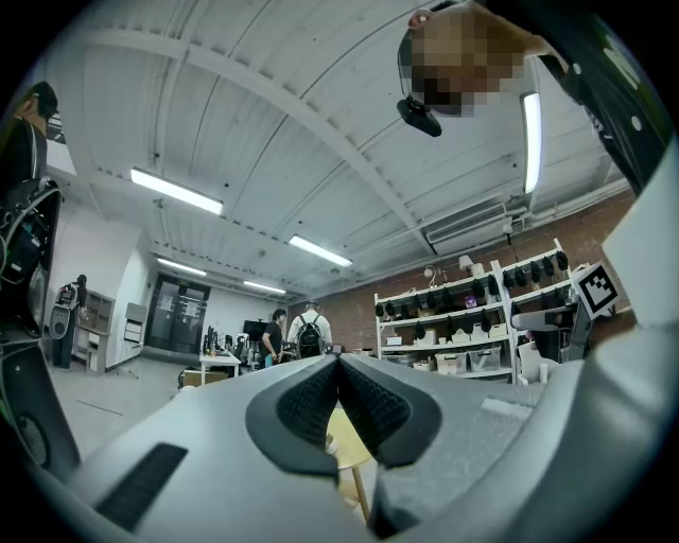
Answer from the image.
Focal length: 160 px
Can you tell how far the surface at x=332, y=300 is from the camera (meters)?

4.84 m.

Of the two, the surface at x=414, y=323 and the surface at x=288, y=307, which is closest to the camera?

The surface at x=414, y=323.

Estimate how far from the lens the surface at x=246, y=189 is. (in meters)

1.81 m.

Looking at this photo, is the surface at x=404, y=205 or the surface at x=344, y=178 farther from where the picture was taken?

The surface at x=404, y=205.

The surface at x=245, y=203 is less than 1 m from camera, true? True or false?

False.

